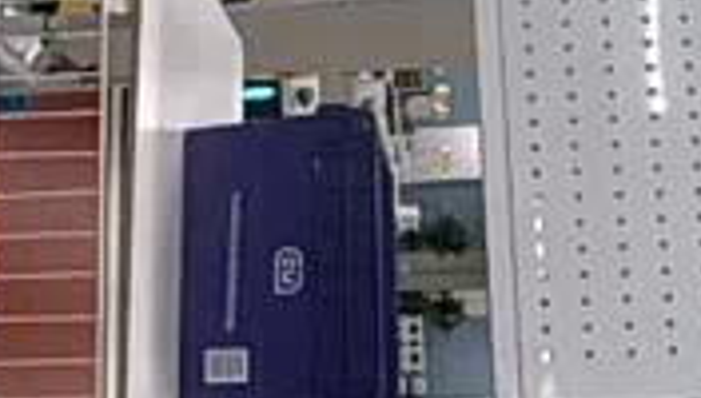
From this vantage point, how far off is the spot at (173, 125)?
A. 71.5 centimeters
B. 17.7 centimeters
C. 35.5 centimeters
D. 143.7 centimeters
D
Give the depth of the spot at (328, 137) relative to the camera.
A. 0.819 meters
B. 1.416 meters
B
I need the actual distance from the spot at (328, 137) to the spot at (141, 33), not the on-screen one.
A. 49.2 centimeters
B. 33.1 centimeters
B
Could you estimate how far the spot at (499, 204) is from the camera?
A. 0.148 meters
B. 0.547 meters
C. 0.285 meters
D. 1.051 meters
B
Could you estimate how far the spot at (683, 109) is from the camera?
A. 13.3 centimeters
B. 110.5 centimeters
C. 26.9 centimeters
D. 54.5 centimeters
D
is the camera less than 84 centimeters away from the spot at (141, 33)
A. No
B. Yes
A
